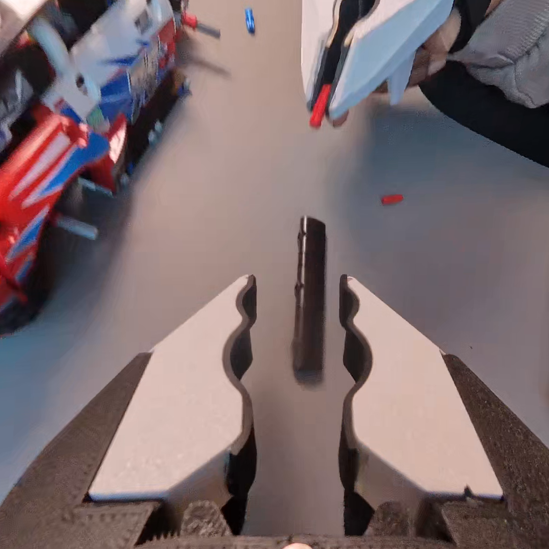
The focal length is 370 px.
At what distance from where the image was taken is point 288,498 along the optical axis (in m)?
0.151

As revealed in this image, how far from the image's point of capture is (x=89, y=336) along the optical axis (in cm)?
16.3

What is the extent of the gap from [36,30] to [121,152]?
0.048m

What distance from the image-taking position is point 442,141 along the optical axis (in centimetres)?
28.7

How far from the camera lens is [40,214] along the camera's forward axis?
13.9 centimetres

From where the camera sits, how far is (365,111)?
0.910 feet

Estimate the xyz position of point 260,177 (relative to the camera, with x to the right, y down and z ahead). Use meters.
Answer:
(-0.007, -0.055, 0.226)

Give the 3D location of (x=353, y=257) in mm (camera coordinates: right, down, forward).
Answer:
(48, -9, 218)

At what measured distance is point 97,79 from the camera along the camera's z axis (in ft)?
0.562

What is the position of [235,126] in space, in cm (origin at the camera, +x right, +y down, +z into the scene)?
(-2.2, -8.7, 23.8)

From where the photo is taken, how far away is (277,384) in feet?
0.567

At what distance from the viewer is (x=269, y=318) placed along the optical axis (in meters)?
0.187

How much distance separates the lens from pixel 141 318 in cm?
17.2
